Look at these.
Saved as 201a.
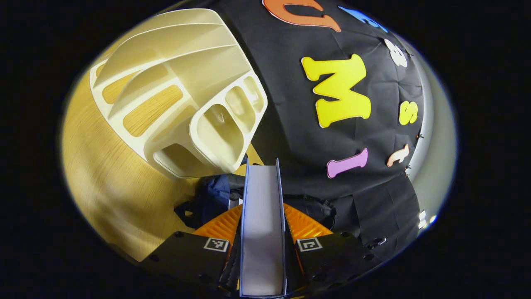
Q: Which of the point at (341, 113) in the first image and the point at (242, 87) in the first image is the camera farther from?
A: the point at (341, 113) in the first image
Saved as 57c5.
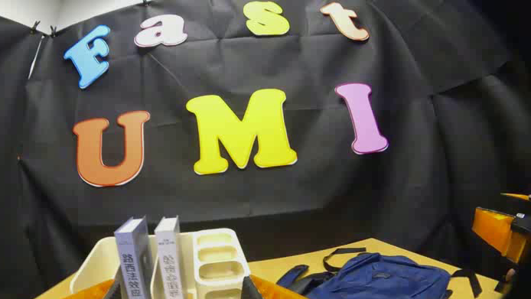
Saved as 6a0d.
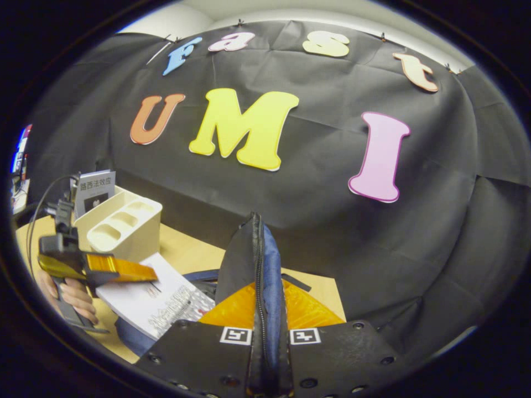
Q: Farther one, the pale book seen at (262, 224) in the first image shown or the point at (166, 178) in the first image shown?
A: the point at (166, 178) in the first image shown
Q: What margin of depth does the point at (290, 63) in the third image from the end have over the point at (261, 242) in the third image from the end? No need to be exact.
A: about 12 in
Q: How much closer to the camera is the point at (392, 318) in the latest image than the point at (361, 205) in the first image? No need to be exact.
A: 13 in
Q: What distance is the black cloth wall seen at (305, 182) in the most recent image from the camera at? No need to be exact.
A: about 21 in
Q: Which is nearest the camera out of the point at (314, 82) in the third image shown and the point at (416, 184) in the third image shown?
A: the point at (416, 184) in the third image shown
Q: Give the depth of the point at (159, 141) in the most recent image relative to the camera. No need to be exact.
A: about 26 in
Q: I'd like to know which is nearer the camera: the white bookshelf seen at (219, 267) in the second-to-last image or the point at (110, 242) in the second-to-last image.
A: the white bookshelf seen at (219, 267) in the second-to-last image
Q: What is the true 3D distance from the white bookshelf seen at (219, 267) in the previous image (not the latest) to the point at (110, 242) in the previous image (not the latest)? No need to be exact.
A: about 12 in
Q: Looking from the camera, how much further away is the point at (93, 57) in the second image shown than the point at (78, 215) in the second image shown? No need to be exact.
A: about 6 in
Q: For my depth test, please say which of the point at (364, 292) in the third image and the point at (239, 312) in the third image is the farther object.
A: the point at (364, 292) in the third image
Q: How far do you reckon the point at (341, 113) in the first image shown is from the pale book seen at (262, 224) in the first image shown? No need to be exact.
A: about 24 in
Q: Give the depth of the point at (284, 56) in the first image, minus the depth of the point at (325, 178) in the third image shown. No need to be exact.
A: -6 in
